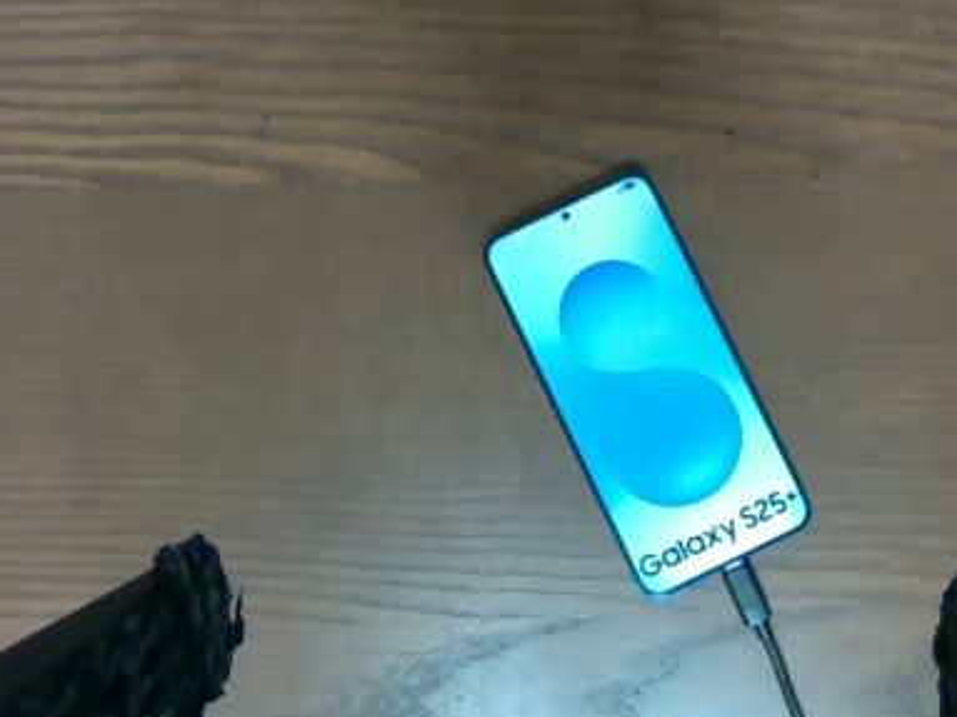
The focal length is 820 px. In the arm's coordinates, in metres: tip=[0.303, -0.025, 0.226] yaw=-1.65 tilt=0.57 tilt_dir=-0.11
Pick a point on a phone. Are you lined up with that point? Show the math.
Phone: pixel (688, 465)
Going straight down, the gripper lands at: (570, 474)
Error right in the picture ≈ 0.047 m
Error up in the picture ≈ 0.004 m
Picture right, in the arm's axes = (cos(yaw), sin(yaw)) = (cos(-1.65), sin(-1.65)) = (-0.079, -0.997)
Picture up, in the arm's axes = (-sin(yaw), cos(yaw)) = (0.997, -0.079)
Move = error right × picture right + error up × picture up = 0.047 × (-0.079, -0.997) + 0.004 × (0.997, -0.079) = (0.000, -0.047) m
New position = tip + move = (0.303, -0.025) + (0.000, -0.047) = (0.303, -0.072) m
Length of the move = √(0.000² + (-0.047)²) = 0.047 m
Lined up (within 0.02 m)? 0.047 ≥ 0.02, so no
